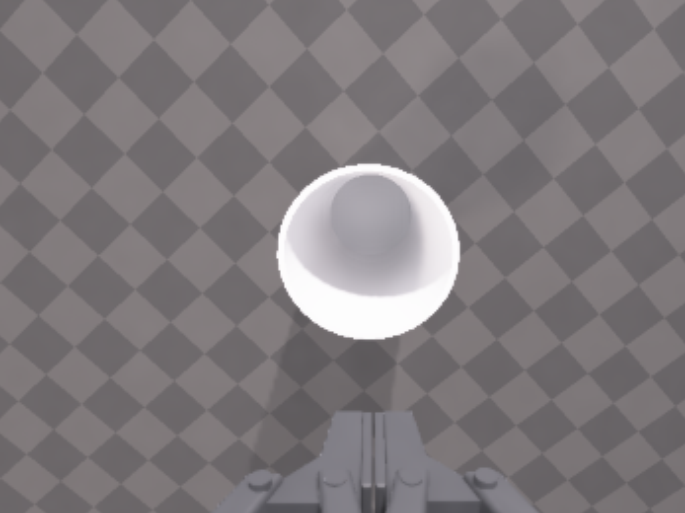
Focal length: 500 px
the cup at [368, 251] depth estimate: 35.4 cm
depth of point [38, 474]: 43.1 cm
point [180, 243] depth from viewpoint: 36.7 cm
